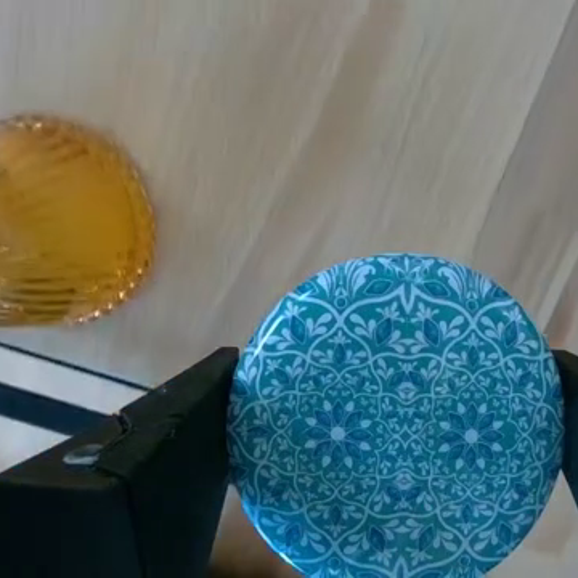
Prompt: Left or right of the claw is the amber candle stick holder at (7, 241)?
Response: left

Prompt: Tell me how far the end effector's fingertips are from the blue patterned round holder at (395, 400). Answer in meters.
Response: ~0.023 metres

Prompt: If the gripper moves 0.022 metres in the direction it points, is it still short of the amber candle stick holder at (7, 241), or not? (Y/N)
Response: Y

